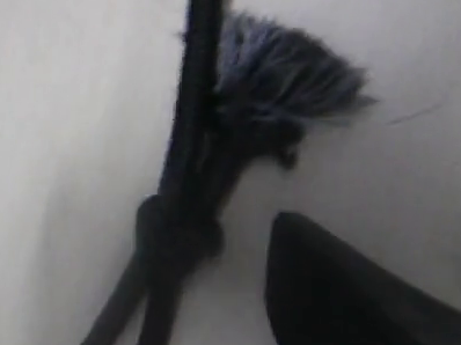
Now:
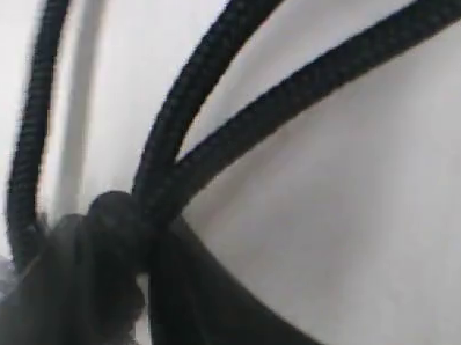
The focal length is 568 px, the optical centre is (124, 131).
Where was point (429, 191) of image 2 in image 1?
out of view
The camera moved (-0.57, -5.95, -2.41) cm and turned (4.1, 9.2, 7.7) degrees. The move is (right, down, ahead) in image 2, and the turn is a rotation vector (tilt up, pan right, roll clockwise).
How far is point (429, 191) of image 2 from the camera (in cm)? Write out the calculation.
Same point in image 1: out of view, so can't triangulate
Depth ~ 15.9 cm
